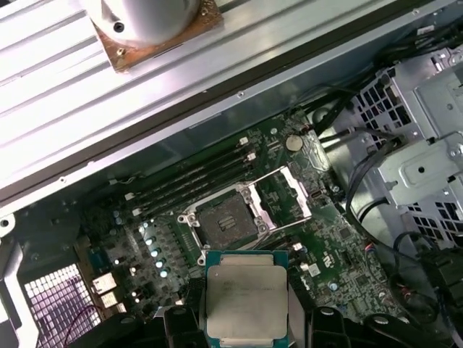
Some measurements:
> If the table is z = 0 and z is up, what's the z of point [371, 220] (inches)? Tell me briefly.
It's 0.0 inches up.
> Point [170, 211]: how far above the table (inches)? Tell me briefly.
It's 0.7 inches up.
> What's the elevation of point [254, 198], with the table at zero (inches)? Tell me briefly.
Its height is 0.9 inches.
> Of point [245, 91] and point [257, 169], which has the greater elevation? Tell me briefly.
Point [245, 91] is higher.
